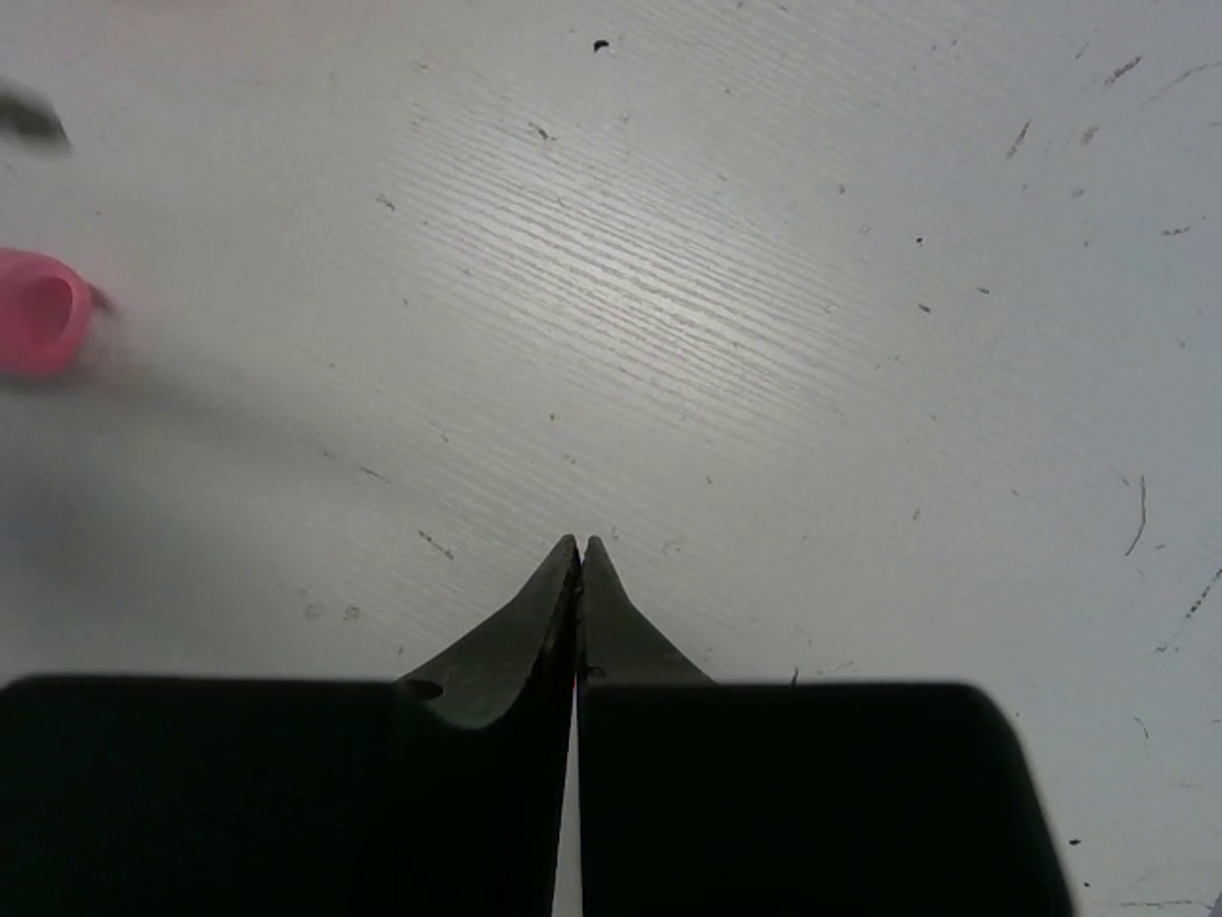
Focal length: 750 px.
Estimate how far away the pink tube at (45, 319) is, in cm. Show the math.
True size: about 4.0 cm
Edge pixels: (45, 256), (45, 375)
Size in pixels = 375 - 256 = 119 px
Depth = focal length * true size / size in pixels = 750 * 4.0 / 119 = 25.2 cm
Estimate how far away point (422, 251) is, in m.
0.271
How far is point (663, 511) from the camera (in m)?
0.270
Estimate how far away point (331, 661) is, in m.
0.275
